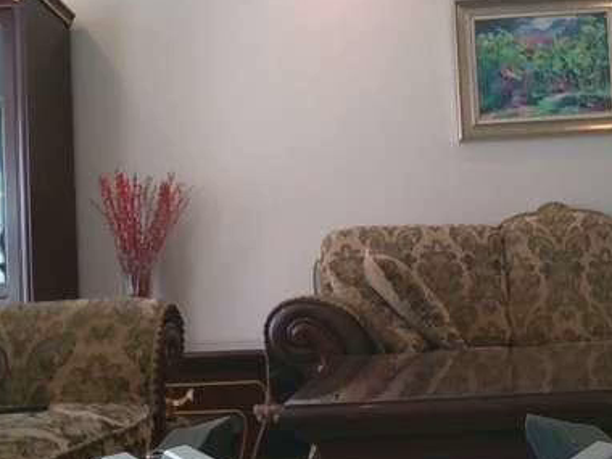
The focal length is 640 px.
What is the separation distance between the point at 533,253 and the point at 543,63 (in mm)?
913

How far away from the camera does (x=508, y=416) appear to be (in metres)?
0.70

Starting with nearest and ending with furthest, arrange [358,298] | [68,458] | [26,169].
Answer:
[68,458] → [358,298] → [26,169]

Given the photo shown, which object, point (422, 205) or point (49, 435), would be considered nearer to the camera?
point (49, 435)

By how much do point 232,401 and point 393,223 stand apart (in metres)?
1.17

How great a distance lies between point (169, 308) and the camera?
154.0 centimetres

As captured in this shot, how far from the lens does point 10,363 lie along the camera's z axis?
140.2cm

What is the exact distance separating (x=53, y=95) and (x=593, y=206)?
2.38 metres

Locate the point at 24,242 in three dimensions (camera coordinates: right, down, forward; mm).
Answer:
(-1097, 56, 2559)

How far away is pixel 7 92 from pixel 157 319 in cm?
163.9

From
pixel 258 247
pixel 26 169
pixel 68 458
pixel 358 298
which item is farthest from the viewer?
pixel 258 247

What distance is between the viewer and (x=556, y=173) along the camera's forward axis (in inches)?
107.87

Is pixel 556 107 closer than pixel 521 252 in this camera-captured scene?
No

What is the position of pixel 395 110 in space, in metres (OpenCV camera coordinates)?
(0.400, -0.525, 2.861)

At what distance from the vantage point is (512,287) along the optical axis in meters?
2.41

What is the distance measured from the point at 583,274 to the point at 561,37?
1.10 metres

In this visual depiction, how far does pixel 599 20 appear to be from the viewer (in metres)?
2.79

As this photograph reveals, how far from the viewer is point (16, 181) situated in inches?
102.11

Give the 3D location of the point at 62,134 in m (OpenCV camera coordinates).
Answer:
(-1.066, -0.410, 2.898)

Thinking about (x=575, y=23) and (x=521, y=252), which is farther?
(x=575, y=23)

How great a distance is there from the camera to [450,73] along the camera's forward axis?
285.4cm

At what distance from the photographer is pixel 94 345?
1.40 meters

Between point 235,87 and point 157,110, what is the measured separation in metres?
0.37
